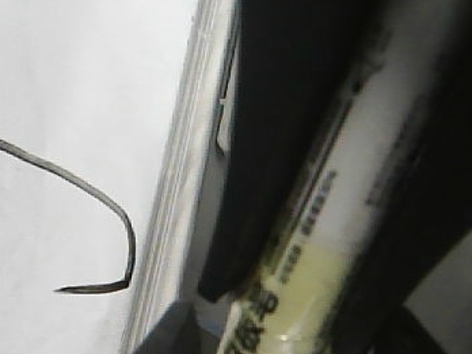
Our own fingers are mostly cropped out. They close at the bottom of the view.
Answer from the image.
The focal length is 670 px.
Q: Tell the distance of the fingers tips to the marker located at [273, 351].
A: 0.9 cm
